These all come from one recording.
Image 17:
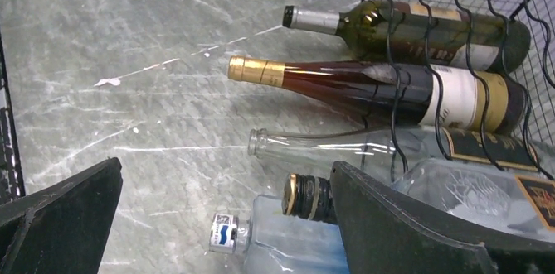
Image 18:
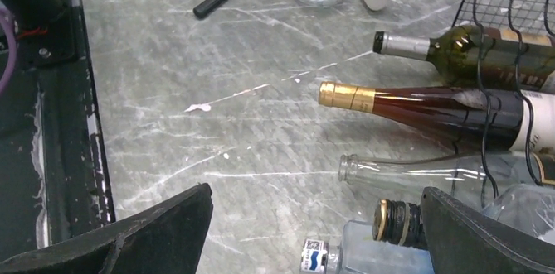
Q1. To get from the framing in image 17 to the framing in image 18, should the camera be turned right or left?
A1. left

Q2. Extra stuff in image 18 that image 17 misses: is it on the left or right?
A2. left

